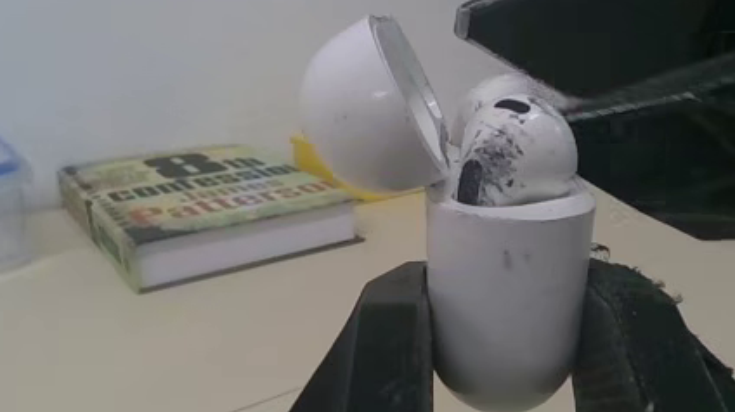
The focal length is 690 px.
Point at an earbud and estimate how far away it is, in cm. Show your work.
Position in the image: (519, 156)
Edge pixels: (460, 149), (576, 149)
Size in the image = 576 - 460 = 116 px
Real size: about 1.3 cm
Depth = focal length * real size / size in the image = 690 * 1.3 / 116 = 7.7 cm
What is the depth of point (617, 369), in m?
0.070
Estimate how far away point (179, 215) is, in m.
0.456
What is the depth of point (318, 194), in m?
0.506
